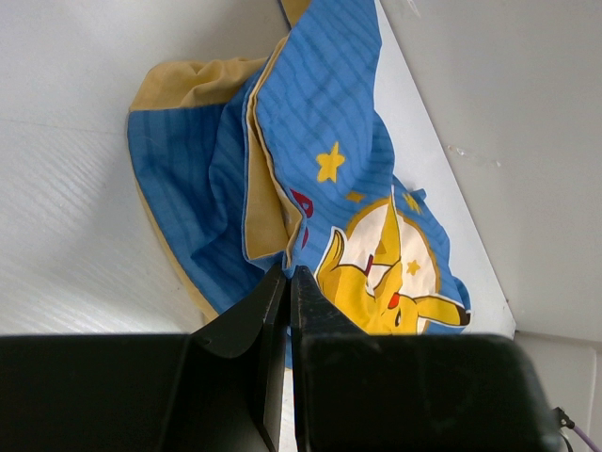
Input: Distance of the placemat at pixel column 320, row 141 relative to pixel column 23, row 281?
[A] 17.7 cm [B] 11.9 cm
Output: A
Input: Could you work out the distance between pixel column 286, row 203 and pixel column 505, row 271?
[A] 36.7 cm [B] 64.5 cm
Output: B
Input: Give me the range from the camera to the placemat at pixel column 320, row 141.
[A] 43.3 cm [B] 23.0 cm
Output: B
Input: What depth would a depth sensor at the camera report for pixel column 165, row 112?
[A] 22.1 cm [B] 11.1 cm
Output: A
Input: I want to know how far pixel column 286, row 203 is from the camera.
[A] 19.4 cm [B] 36.8 cm
Output: A
Input: Estimate how far from the lens pixel column 518, row 146 is.
[A] 25.6 cm [B] 47.1 cm [C] 86.6 cm [D] 13.9 cm
Output: B
Input: Tell which is farther away: pixel column 556, row 271 or pixel column 518, row 80.
[A] pixel column 556, row 271 [B] pixel column 518, row 80
Output: A
Input: Pixel column 505, row 271 — depth?
[A] 69.7 cm [B] 136.1 cm
Output: A
